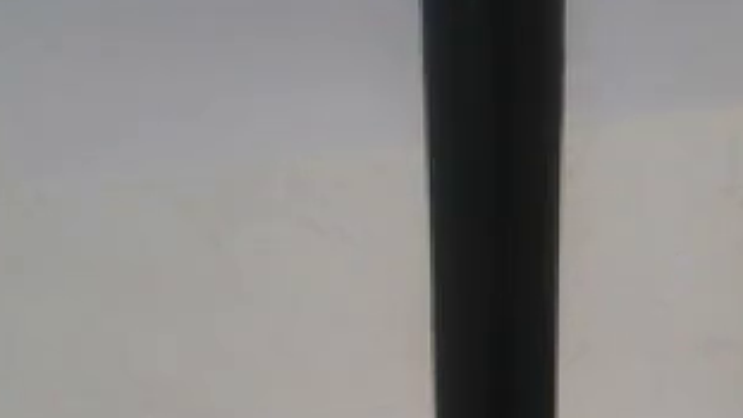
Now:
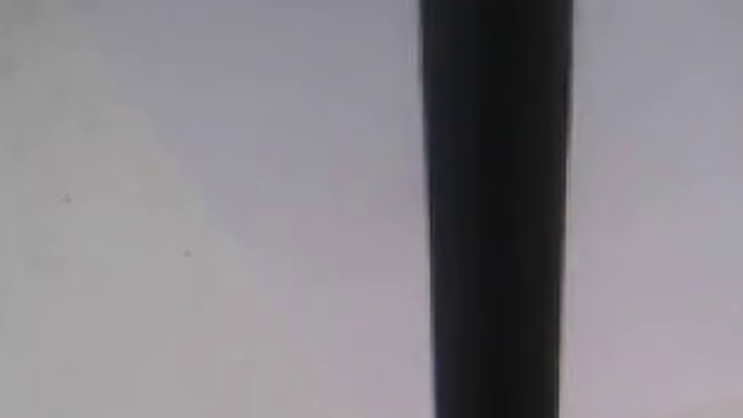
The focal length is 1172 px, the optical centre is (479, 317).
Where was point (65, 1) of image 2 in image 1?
out of view
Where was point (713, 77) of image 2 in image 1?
out of view
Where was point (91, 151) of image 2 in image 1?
out of view
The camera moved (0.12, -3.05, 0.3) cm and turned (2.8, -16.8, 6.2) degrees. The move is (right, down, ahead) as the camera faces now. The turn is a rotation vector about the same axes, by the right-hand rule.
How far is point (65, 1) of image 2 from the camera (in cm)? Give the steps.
Same point in image 1: out of view, so can't triangulate
Depth ≈ 15.0 cm
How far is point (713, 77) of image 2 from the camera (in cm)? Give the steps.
Same point in image 1: out of view, so can't triangulate
Depth ≈ 13.8 cm
